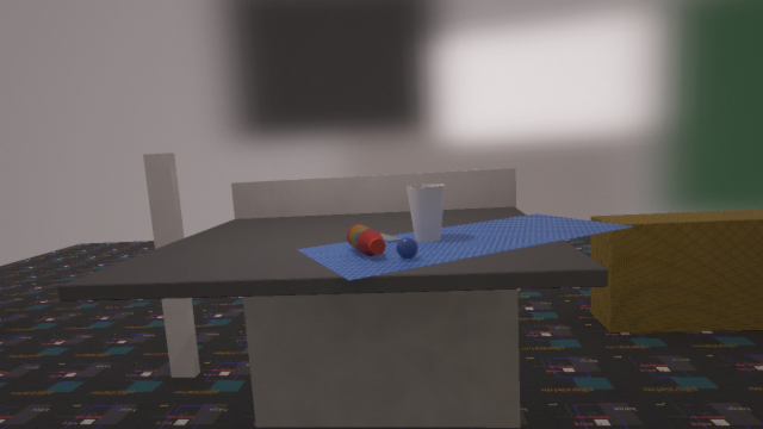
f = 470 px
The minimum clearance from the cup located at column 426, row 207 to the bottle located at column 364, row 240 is 0.102 m.
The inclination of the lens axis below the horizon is 8°.
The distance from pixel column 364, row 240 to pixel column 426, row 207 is 0.176 m.
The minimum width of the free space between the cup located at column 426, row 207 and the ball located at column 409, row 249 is 0.127 m.
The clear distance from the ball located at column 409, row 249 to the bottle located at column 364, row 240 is 0.020 m.
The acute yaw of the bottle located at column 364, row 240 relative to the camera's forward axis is 19°.
